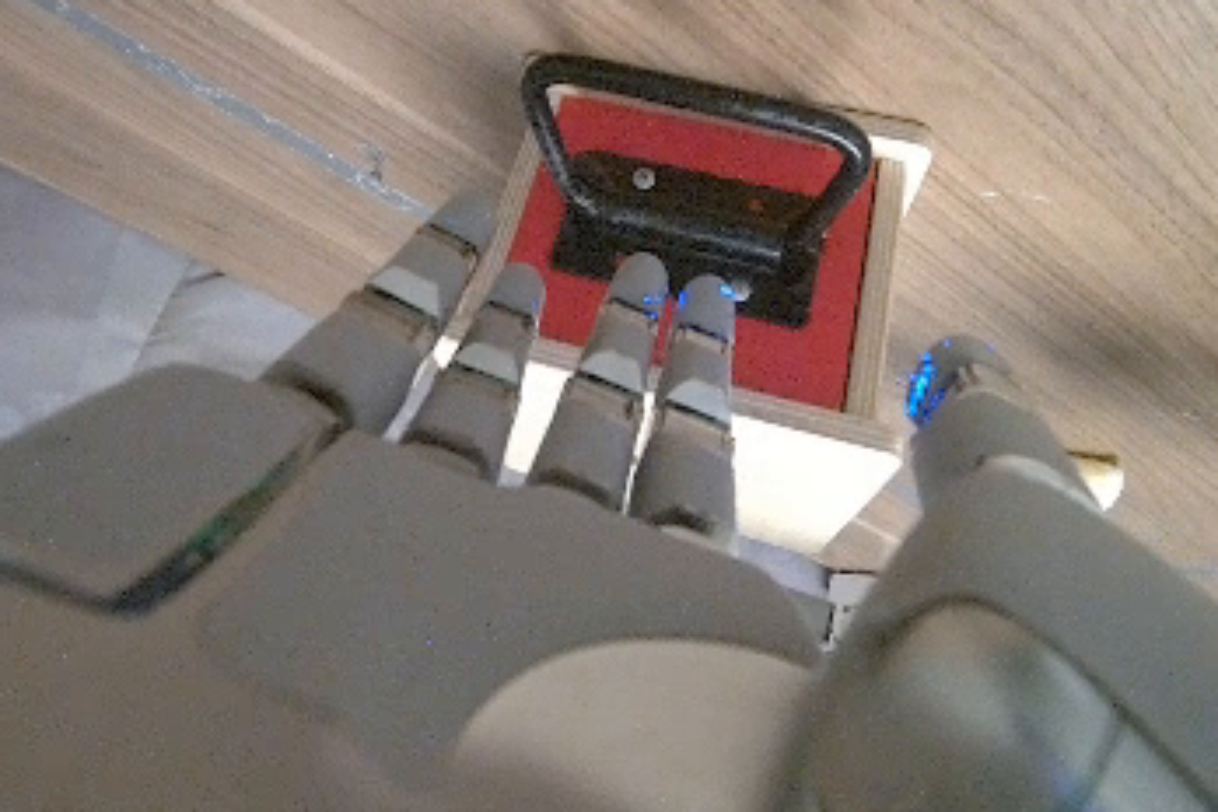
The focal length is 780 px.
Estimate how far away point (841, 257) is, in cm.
25.1
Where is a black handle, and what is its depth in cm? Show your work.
Pixel: (785, 117)
Opposite edges: (533, 127), (847, 199)
Span in pixels = sqrt((847 - 533)^2 + (199 - 127)^2) = 322 px
True span ≈ 9.4 cm
Depth = focal length * true span / span in pixels = 780 * 9.4 / 322 = 22.8 cm
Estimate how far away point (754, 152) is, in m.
0.26
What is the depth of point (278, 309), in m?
0.62
